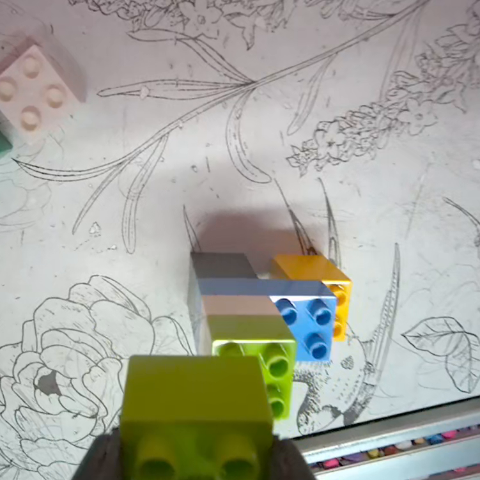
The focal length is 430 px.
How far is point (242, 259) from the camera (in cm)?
24.3
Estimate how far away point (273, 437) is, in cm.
8.9
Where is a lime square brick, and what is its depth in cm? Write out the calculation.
Pixel: (197, 413)
Edge pixels: (123, 450), (269, 450)
Span in pixels = 269 - 123 = 146 px
True span ≈ 2.9 cm
Distance = focal length × true span / span in pixels = 430 × 2.9 / 146 = 8.5 cm
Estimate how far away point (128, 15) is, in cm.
21.9
